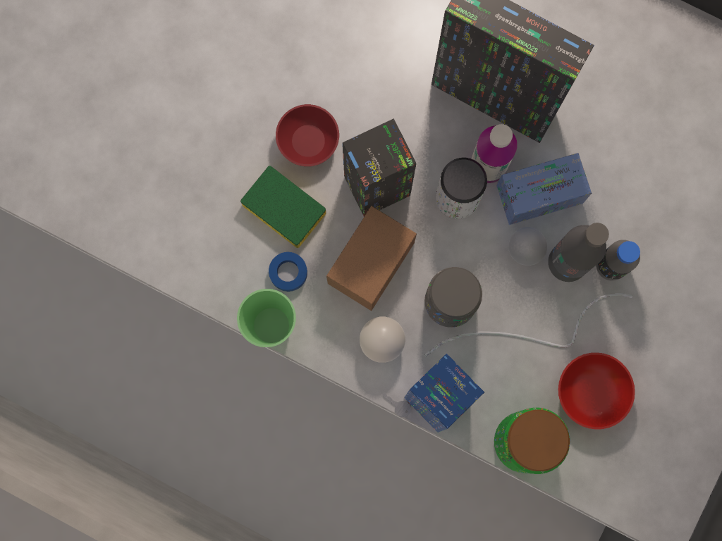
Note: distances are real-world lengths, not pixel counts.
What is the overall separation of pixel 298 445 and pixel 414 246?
2.435 feet

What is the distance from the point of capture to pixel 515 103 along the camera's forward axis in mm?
1751

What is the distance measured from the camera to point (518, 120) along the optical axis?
1.816m

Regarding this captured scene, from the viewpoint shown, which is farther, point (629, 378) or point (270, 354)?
point (270, 354)

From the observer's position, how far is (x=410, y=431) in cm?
244.3

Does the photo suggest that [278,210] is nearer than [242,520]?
Yes

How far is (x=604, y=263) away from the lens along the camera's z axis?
5.824 feet

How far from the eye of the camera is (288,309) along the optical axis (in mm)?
1762

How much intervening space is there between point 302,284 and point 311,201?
0.404 feet

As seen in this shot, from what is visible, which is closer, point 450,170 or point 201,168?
point 450,170

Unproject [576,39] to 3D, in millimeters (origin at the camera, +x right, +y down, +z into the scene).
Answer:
(274, -293, 1561)

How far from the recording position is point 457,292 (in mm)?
1722

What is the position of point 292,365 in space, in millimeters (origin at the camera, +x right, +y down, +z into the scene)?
(-138, 192, 2464)

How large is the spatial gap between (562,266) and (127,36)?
748 millimetres

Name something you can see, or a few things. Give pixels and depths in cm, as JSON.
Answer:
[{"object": "box", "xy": [371, 258], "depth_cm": 175.4}]

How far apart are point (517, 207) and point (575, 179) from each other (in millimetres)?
95

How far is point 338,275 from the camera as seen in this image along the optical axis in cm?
175.0

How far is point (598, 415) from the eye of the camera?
1.792 m
